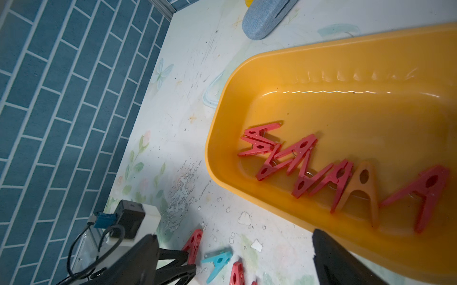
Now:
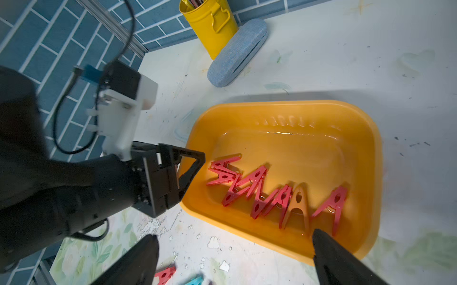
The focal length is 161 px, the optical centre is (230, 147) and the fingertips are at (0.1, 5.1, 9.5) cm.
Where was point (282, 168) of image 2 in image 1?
[340, 139]
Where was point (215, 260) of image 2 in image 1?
[246, 237]
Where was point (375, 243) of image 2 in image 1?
out of view
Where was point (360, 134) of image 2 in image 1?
out of view
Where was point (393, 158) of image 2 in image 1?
out of view
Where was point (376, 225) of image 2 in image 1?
out of view
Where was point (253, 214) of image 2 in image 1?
[295, 193]
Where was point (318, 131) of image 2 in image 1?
[404, 86]
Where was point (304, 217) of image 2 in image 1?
[370, 203]
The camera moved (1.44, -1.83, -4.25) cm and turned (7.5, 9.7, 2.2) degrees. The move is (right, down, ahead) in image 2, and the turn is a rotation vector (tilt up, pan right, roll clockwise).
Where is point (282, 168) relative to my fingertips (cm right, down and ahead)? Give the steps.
In image 1: (340, 139)
Lens distortion: small
Without the rotation = (340, 139) rotated by (-7.5, -9.7, -2.2) degrees = (304, 157)
Parallax in x = 304 - 282 = 22 px
Pixels from centre = 304 - 230 = 74 px
Depth = (focal length * move right - pixels from centre * move ahead) / parallax = (161 * 1.44 - 74 * (-4.25)) / 22 = (231.84 - (-314.5)) / 22 = 546.34 / 22 = 24.8 cm
Right of the camera = (x - centre x) * depth / focal length = (282 - 230) * 24.8 / 161 = 8.0 cm
Down from the camera = (y - centre y) * depth / focal length = (168 - 147) * 24.8 / 161 = 3.2 cm
From the fingertips = (right, down, depth) - fingertips = (8.0, 3.2, 24.8) - (0.1, 5.1, 9.5) = (7.9, -1.9, 15.3) cm
Between the fingers? no
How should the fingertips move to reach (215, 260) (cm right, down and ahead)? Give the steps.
In image 1: (246, 237)
Lens distortion: small
Without the rotation = (246, 237) rotated by (-7.5, -9.7, -2.2) degrees = (223, 266)
Parallax in x = 223 - 215 = 8 px, too small to triangulate
Depth ≈ 25.4 cm
Right of the camera ≈ -2.4 cm
Down from the camera ≈ 16.8 cm
From the fingertips = (right, down, depth) - fingertips = (-2.4, 16.8, 25.4) - (0.1, 5.1, 9.5) = (-2.5, 11.7, 15.9) cm
Between the fingers? no
